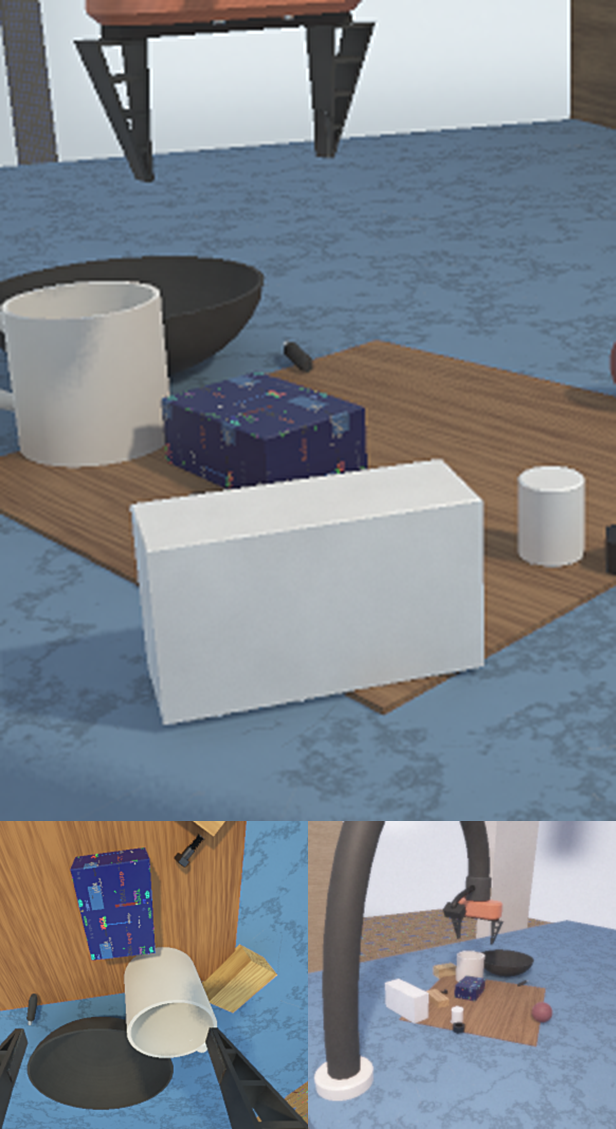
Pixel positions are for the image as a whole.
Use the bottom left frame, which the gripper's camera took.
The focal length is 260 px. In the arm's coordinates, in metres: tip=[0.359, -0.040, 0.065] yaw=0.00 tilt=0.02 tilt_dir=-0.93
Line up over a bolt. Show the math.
Bolt: pixel (187, 852)
Going straight down, the gripper lands at: (115, 924)
Offset right in the picture ≈ 0.059 m
Offset up in the picture ≈ 0.052 m
Picture right, in the arm's axes = (cos(yaw), sin(yaw)) = (cos(0.00), sin(0.00)) = (1.000, 0.000)
Picture up, in the arm's axes = (-sin(yaw), cos(yaw)) = (0.000, 1.000)
Move = offset right · picture right + offset up · picture up = 0.059 · (1.000, 0.000) + 0.052 · (0.000, 1.000) = (0.059, 0.052) m
Goal = tip + move = (0.359, -0.040) + (0.059, 0.052) = (0.418, 0.012) m
Distance to move = √(0.059² + 0.052²) = 0.079 m
Lined up before the move (within 0.02 m)? 0.079 ≥ 0.02, so no
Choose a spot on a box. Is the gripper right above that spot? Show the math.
Box: pixel (115, 902)
Going straight down, the gripper lands at: (115, 924)
Offset right in the picture ≈ 0.000 m
Offset up in the picture ≈ 0.019 m
Picture right, in the arm's axes = (cos(yaw), sin(yaw)) = (cos(0.00), sin(0.00)) = (1.000, 0.000)
Picture up, in the arm's axes = (-sin(yaw), cos(yaw)) = (0.000, 1.000)
Move = offset right · picture right + offset up · picture up = 0.000 · (1.000, 0.000) + 0.019 · (0.000, 1.000) = (0.000, 0.019) m
Goal = tip + move = (0.359, -0.040) + (0.000, 0.019) = (0.359, -0.021) m
Distance to move = √(0.000² + 0.019²) = 0.019 m
Lined up (within 0.02 m)? 0.019 < 0.02, so yes
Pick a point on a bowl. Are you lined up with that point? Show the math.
Bowl: pixel (96, 1067)
Going straight down, the gripper lands at: (115, 924)
Offset right in the picture ≈ -0.028 m
Offset up in the picture ≈ -0.256 m
Picture right, in the arm's axes = (cos(yaw), sin(yaw)) = (cos(0.00), sin(0.00)) = (1.000, 0.000)
Picture up, in the arm's axes = (-sin(yaw), cos(yaw)) = (0.000, 1.000)
Move = offset right · picture right + offset up · picture up = -0.028 · (1.000, 0.000) + (-0.256) · (0.000, 1.000) = (-0.028, -0.256) m
Goal = tip + move = (0.359, -0.040) + (-0.028, -0.256) = (0.331, -0.296) m
Distance to move = √((-0.028)² + (-0.256)²) = 0.258 m
Lined up (within 0.02 m)? 0.258 ≥ 0.02, so no
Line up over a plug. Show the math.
Plug: pixel (32, 1008)
Going straight down, the gripper lands at: (115, 924)
Offset right in the picture ≈ -0.099 m
Offset up in the picture ≈ -0.128 m
Picture right, in the arm's axes = (cos(yaw), sin(yaw)) = (cos(0.00), sin(0.00)) = (1.000, 0.000)
Picture up, in the arm's axes = (-sin(yaw), cos(yaw)) = (0.000, 1.000)
Move = offset right · picture right + offset up · picture up = -0.099 · (1.000, 0.000) + (-0.128) · (0.000, 1.000) = (-0.099, -0.128) m
Goal = tip + move = (0.359, -0.040) + (-0.099, -0.128) = (0.260, -0.168) m
Distance to move = √((-0.099)² + (-0.128)²) = 0.162 m
Lined up before the move (within 0.02 m)? 0.162 ≥ 0.02, so no
